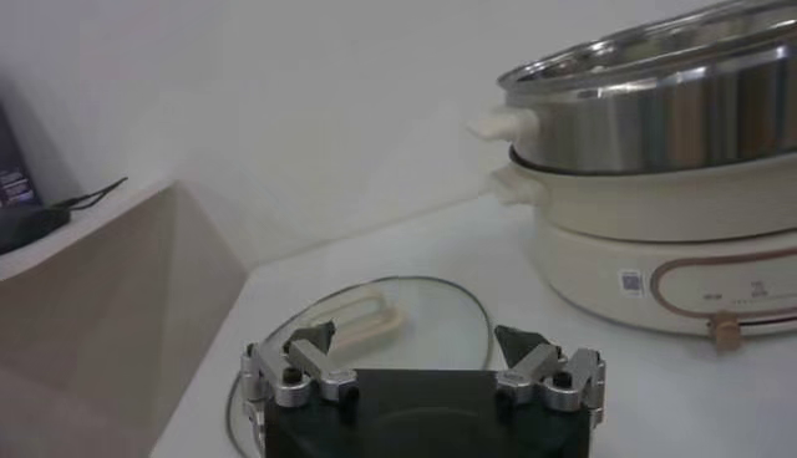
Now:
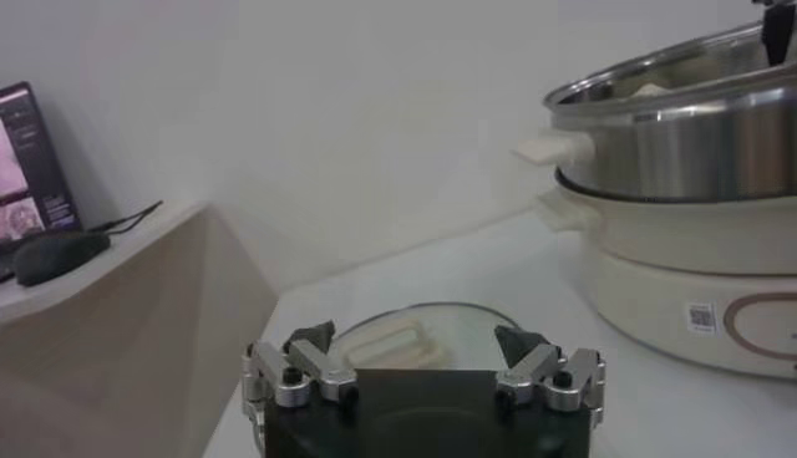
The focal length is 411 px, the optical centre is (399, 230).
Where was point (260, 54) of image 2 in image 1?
[226, 29]
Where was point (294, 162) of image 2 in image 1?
[262, 140]
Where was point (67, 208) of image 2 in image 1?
[25, 183]
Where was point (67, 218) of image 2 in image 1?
[26, 194]
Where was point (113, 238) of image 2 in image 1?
[74, 213]
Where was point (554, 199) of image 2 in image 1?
[507, 175]
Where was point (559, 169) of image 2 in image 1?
[513, 147]
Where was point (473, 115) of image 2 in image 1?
[440, 95]
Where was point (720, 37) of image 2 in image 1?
[662, 25]
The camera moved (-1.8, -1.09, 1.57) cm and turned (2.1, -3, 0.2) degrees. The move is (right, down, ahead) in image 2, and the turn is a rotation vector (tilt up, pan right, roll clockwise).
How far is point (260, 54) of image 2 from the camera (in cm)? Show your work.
In image 1: (226, 29)
Lens distortion: small
Corrected for the turn = (226, 29) rotated by (-2.1, 3, -0.2) degrees = (253, 52)
Disparity in x = 253 − 260 = -7 px, too small to triangulate
Depth ≈ 61.3 cm
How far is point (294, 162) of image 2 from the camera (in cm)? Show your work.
In image 1: (262, 140)
Lens distortion: small
Corrected for the turn = (262, 140) rotated by (-2.1, 3, -0.2) degrees = (286, 157)
Disparity in x = 286 − 294 = -8 px, too small to triangulate
Depth ≈ 67.0 cm
